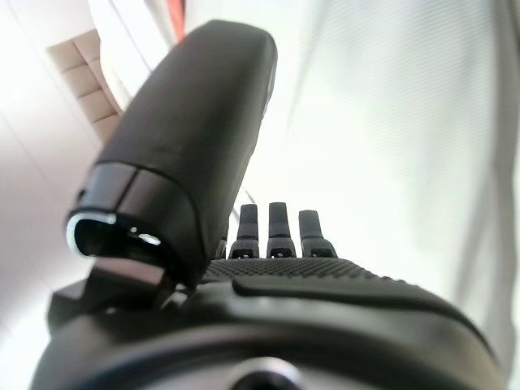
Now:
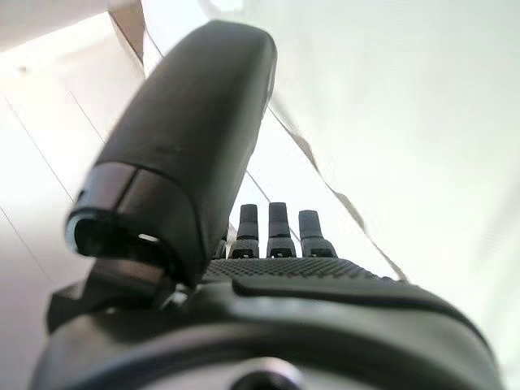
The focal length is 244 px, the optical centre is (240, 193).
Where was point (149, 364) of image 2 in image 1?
on the gripper
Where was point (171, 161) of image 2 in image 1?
on the gripper
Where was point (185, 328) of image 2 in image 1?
on the gripper
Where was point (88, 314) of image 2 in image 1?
on the gripper
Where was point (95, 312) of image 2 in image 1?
on the gripper
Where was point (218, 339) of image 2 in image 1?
on the gripper
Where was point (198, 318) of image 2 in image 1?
on the gripper
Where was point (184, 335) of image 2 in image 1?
on the gripper
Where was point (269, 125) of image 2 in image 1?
hidden
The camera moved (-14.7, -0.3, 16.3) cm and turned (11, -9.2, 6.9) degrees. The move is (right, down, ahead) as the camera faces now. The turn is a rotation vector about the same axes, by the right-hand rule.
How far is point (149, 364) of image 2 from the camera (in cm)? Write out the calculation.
In image 1: it moves with the camera, so can't triangulate
Depth ≈ 4.3 cm
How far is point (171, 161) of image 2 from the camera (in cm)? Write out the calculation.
In image 1: it moves with the camera, so can't triangulate
Depth ≈ 5.3 cm
